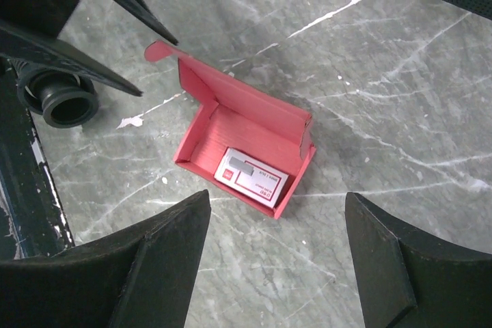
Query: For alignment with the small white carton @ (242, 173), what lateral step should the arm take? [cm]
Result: 4.3 to the left
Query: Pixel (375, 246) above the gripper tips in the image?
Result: no
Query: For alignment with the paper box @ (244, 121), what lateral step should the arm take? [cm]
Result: 4.5 to the left
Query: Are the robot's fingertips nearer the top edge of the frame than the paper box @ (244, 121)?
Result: no
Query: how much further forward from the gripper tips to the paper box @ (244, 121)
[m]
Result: 0.166
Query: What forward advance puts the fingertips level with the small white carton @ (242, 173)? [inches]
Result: 4.2
